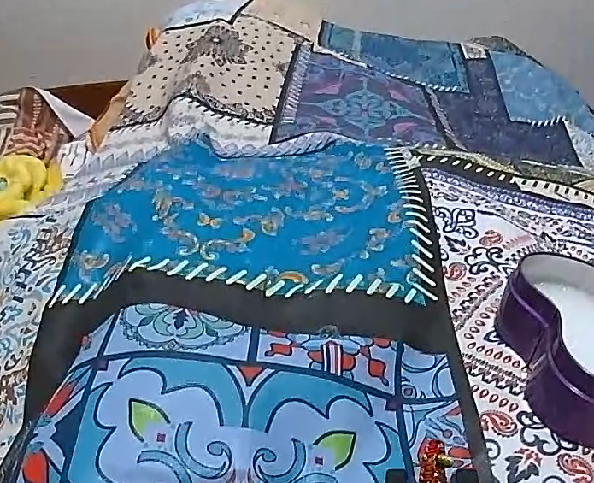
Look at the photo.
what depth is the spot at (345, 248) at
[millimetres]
300 millimetres
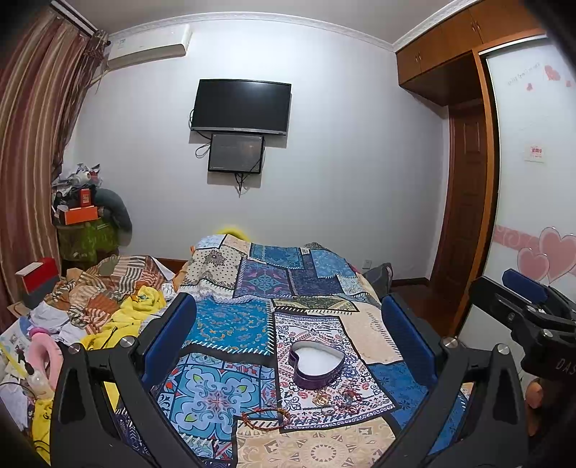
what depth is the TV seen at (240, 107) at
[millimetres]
1439 millimetres
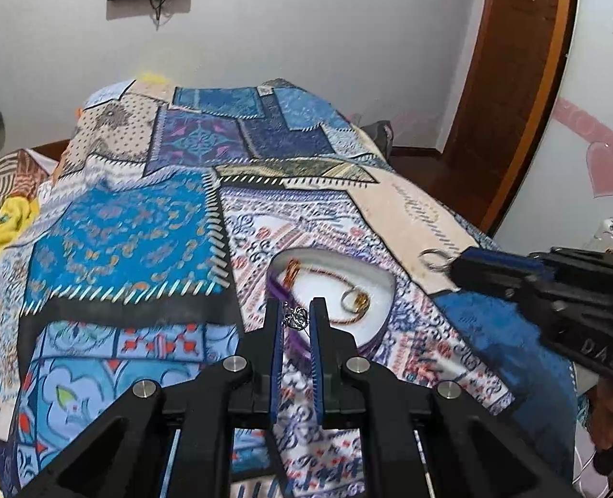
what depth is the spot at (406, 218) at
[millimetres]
384 millimetres
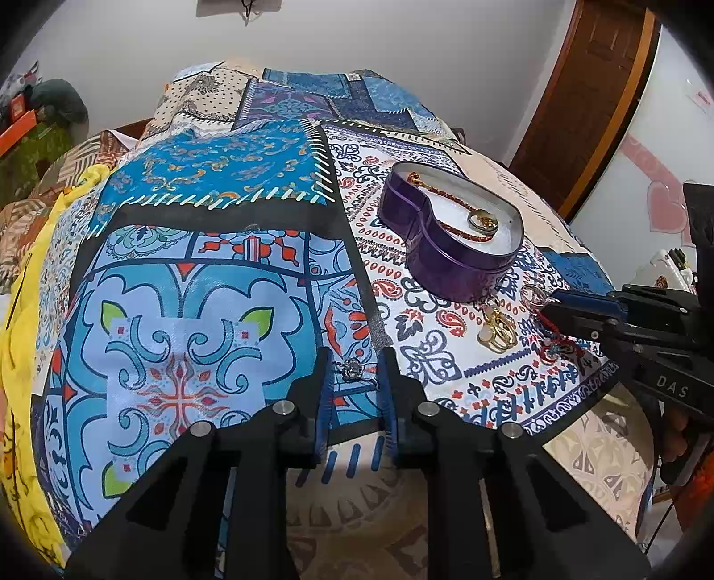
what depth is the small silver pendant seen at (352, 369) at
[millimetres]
122 millimetres
